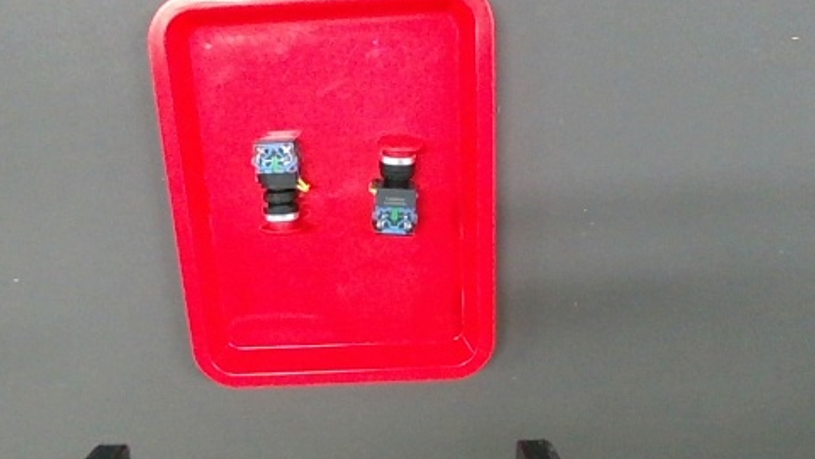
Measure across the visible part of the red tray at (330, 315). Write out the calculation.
Actual size: about 26.7 cm
Opposite edges: (170, 196), (495, 174)
Size in the image = sqrt((495 - 170)^2 + (196 - 174)^2) = 326 px
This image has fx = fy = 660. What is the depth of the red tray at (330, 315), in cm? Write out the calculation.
Depth = focal length * actual size / size in the image = 660 * 26.7 / 326 = 54.1 cm
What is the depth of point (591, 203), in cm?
56.0
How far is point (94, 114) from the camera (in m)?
0.546
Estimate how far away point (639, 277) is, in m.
0.579
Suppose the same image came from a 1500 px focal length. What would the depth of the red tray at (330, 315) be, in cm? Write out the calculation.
Depth = focal length * actual size / size in the image = 1500 * 26.7 / 326 = 122.9 cm
